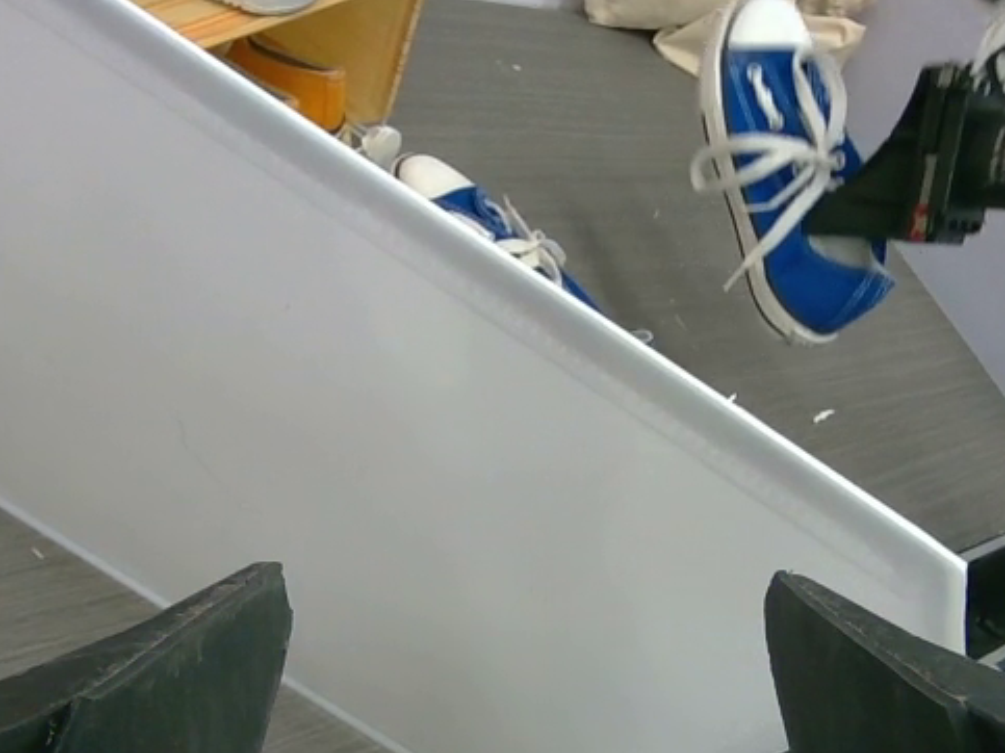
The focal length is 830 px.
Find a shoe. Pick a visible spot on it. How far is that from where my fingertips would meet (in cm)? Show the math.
Where the fingertips would meet: at (525, 583), depth ≈ 14.9 cm
Shoe: at (779, 148), depth ≈ 52.8 cm
Forward = object depth − fingertip depth = 52.8 − 14.9 = 37.9 cm
Right of the fingertips ≈ 15.8 cm
Down from the fingertips ≈ -23.7 cm
Straight-line distance = √(forward² + right² + down²) = √(37.9² + 15.8² + (-23.7)²) = 47.4 cm
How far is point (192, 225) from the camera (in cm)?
21.8
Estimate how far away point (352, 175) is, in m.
0.187
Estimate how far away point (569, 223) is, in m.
0.714
